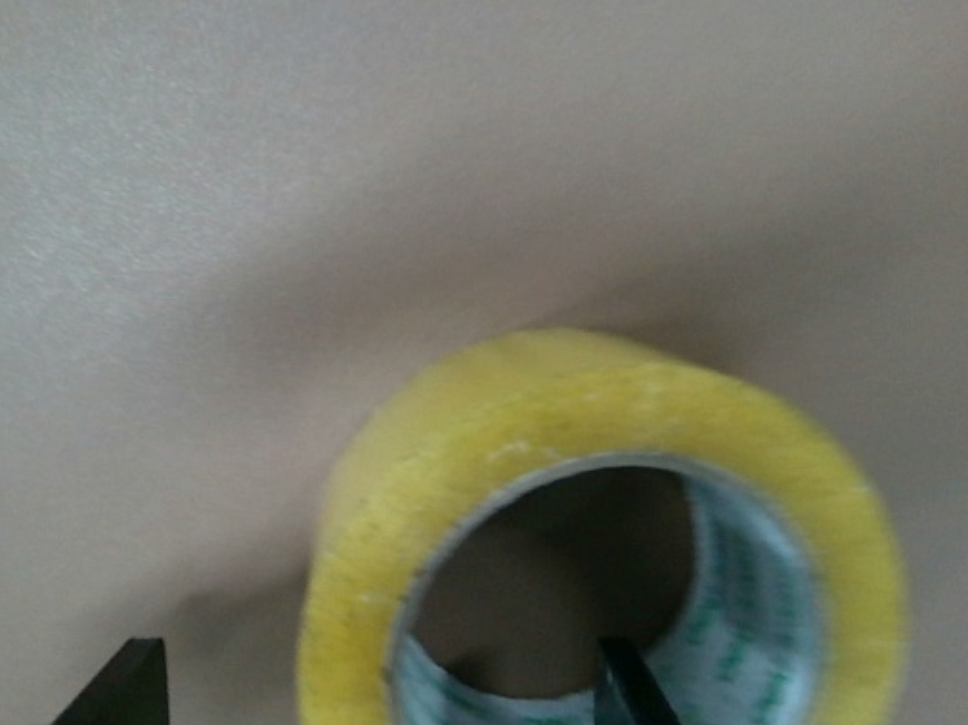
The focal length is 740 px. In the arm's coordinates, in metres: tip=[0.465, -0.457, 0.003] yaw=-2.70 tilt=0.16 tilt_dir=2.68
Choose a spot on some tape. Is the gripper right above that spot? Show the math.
Tape: at (576, 406)
Where the gripper would land: (382, 655)
Error right in the picture ≈ 0.030 m
Error up in the picture ≈ 0.066 m
Picture right, in the arm's axes = (cos(yaw), sin(yaw)) = (cos(-2.70), sin(-2.70)) = (-0.904, -0.427)
Picture up, in the arm's axes = (-sin(yaw), cos(yaw)) = (0.427, -0.904)
Move = error right × picture right + error up × picture up = 0.030 × (-0.904, -0.427) + 0.066 × (0.427, -0.904) = (0.001, -0.072) m
New position = tip + move = (0.465, -0.457) + (0.001, -0.072) = (0.466, -0.529) m
Length of the move = √(0.001² + (-0.072)²) = 0.072 m
Lined up (within 0.02 m)? 0.072 ≥ 0.02, so no
